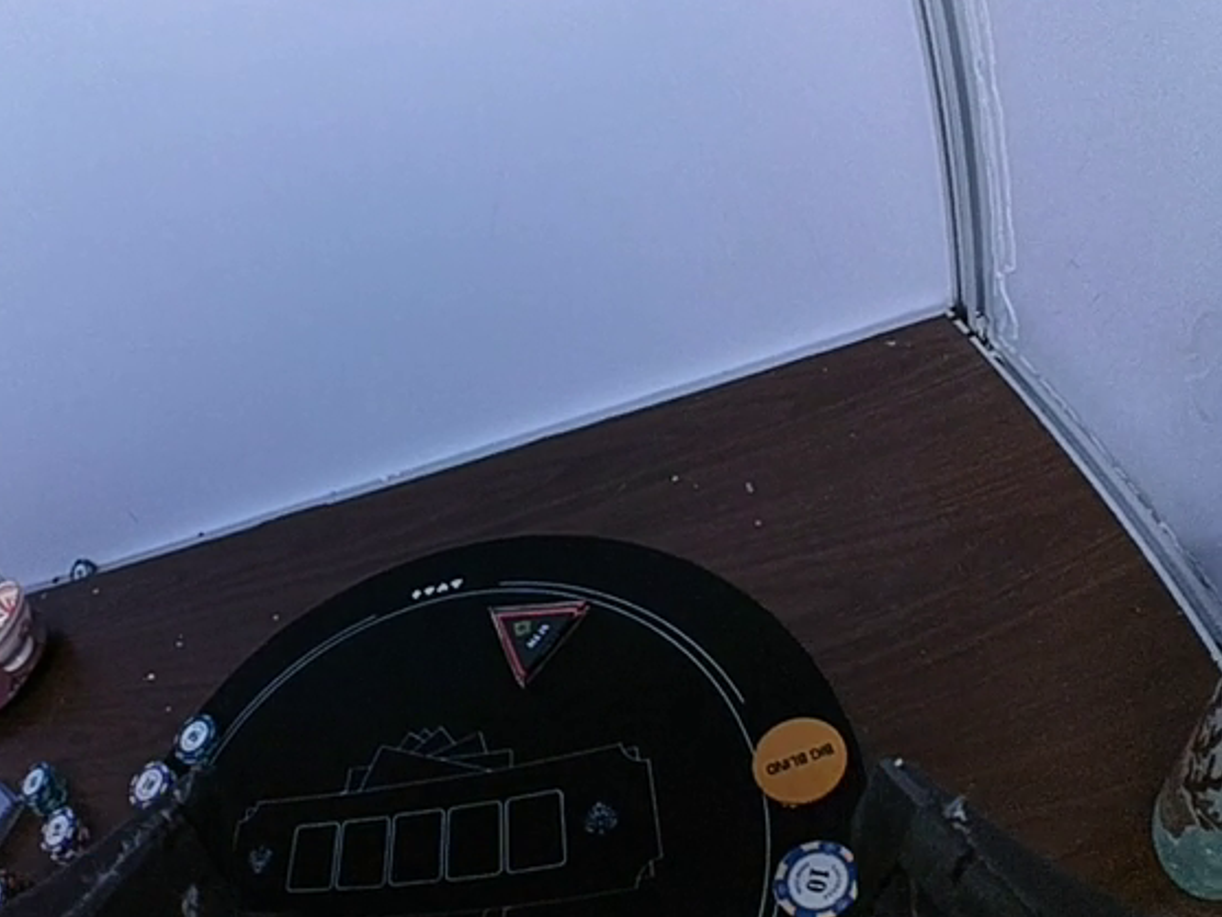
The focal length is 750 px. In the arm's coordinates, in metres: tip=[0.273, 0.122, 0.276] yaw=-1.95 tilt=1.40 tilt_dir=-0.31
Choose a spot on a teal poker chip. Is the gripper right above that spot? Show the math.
Teal poker chip: pixel (815, 882)
Spot straight below the gripper: below the image
Gap right in the image: about 0.028 m
Gap up in the image: about 0.067 m
Image right, in the arm's axes = (cos(yaw), sin(yaw)) = (cos(-1.95), sin(-1.95)) = (-0.370, -0.929)
Image up, in the arm's axes = (-sin(yaw), cos(yaw)) = (0.929, -0.370)
Move = gap right * image right + gap up * image up = 0.028 * (-0.370, -0.929) + 0.067 * (0.929, -0.370) = (0.052, -0.051) m
New position = tip + move = (0.273, 0.122) + (0.052, -0.051) = (0.325, 0.071) m
Distance to move = sqrt(0.052^2 + (-0.051)^2) = 0.073 m
Lined up (within 0.02 m)? 0.073 >= 0.02, so no
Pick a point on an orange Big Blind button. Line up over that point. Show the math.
Orange Big Blind button: pixel (799, 760)
Spot straight below the gripper: below the image
Gap right in the image: about 0.035 m
Gap up in the image: about 0.134 m
Image right, in the arm's axes = (cos(yaw), sin(yaw)) = (cos(-1.95), sin(-1.95)) = (-0.370, -0.929)
Image up, in the arm's axes = (-sin(yaw), cos(yaw)) = (0.929, -0.370)
Move = gap right * image right + gap up * image up = 0.035 * (-0.370, -0.929) + 0.134 * (0.929, -0.370) = (0.112, -0.082) m
New position = tip + move = (0.273, 0.122) + (0.112, -0.082) = (0.385, 0.040) m
Distance to move = sqrt(0.112^2 + (-0.082)^2) = 0.139 m
Lined up before the move (within 0.02 m)? 0.139 >= 0.02, so no
